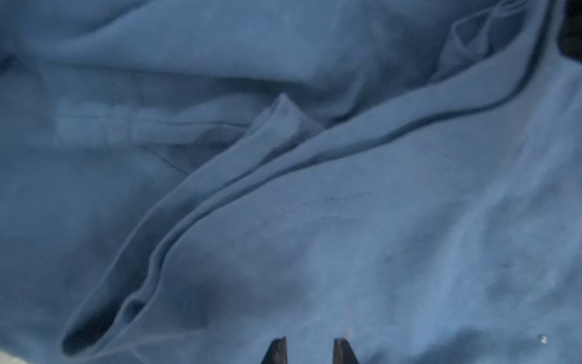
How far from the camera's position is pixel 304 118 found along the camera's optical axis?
9.8 cm

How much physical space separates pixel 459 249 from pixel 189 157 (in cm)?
10.8

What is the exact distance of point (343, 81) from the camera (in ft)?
0.34

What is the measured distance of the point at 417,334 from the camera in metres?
0.12

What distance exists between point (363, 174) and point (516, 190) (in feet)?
0.20

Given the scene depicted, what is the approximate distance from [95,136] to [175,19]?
43 mm

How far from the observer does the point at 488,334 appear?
120 mm

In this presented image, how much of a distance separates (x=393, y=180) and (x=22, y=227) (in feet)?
0.42

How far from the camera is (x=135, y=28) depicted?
8.9 centimetres

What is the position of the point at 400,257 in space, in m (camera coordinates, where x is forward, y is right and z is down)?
(0.108, 0.042, 0.027)

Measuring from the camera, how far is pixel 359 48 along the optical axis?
10.1 centimetres

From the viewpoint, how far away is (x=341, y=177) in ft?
0.34

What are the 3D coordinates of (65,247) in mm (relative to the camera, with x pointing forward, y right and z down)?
(105, -76, 21)

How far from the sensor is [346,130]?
0.324 feet

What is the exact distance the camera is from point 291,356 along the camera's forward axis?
11.6cm

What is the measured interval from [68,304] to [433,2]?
0.16 meters

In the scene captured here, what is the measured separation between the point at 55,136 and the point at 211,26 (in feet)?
0.20

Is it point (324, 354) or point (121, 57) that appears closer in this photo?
point (121, 57)

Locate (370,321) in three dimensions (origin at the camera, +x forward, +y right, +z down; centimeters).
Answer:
(11.4, 3.3, 5.3)

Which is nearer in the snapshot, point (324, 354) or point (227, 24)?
point (227, 24)
